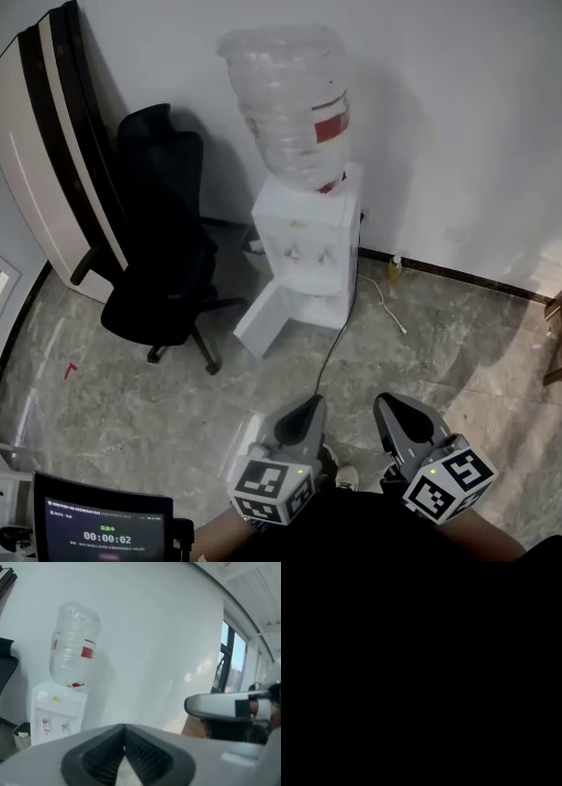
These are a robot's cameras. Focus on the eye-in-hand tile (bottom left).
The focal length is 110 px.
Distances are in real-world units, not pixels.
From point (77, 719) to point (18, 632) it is 1.016 m.
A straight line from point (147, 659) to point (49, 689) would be 0.859 m long.
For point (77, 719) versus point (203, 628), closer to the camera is point (77, 719).
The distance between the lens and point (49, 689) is 0.437 m.
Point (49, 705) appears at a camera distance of 0.426 m.
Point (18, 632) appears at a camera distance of 0.600 m.
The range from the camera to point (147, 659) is 1.077 m.
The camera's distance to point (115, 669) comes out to 0.977 m.
